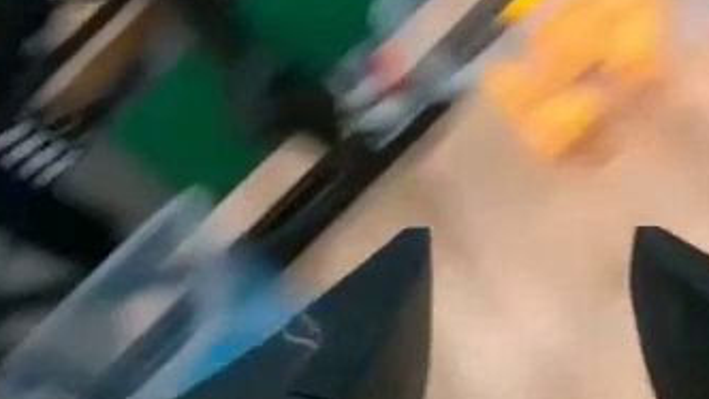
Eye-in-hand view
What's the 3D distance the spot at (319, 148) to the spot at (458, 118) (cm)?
14.1 cm
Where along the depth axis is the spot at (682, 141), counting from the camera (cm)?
49.8 cm
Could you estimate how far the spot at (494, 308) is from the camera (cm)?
54.4 cm
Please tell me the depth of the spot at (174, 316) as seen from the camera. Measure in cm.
74.0 cm
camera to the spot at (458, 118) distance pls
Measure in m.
0.695 m
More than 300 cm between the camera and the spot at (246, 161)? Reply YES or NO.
NO
